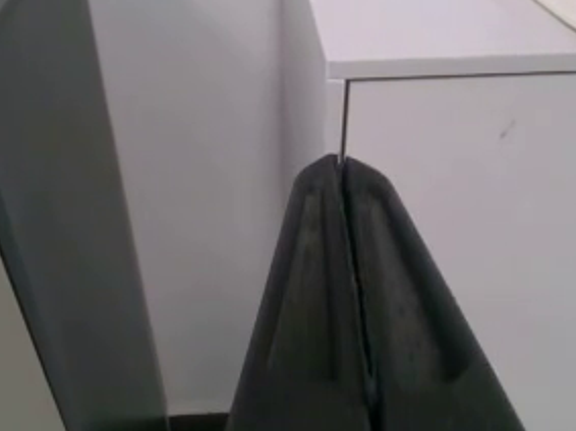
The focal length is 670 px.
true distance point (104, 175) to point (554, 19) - 27.6 centimeters
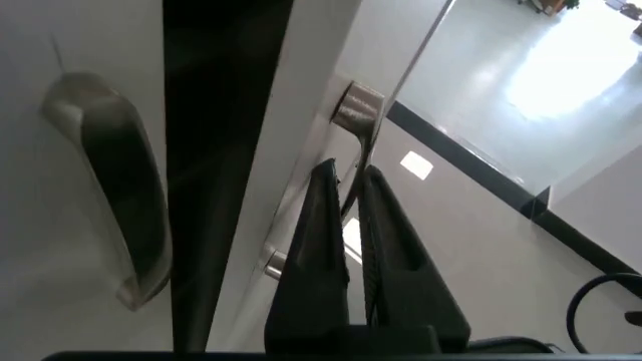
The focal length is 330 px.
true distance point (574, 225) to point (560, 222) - 3.6 centimeters
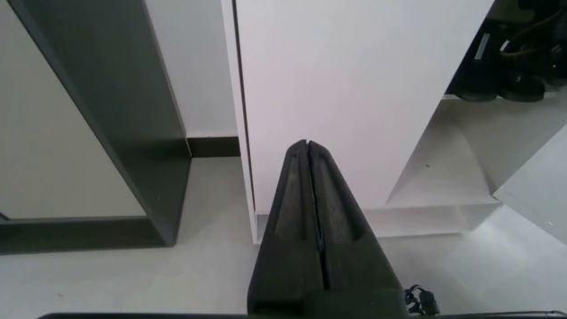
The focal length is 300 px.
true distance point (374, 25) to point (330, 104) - 6.9 centimeters
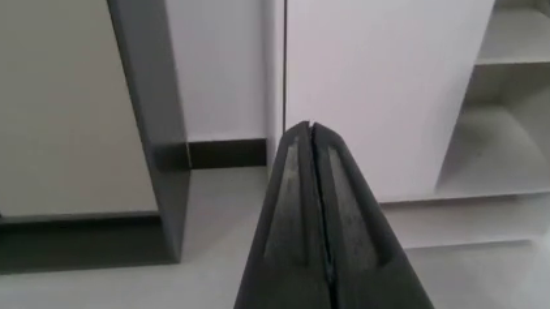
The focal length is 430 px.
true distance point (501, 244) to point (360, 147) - 27.3 centimeters
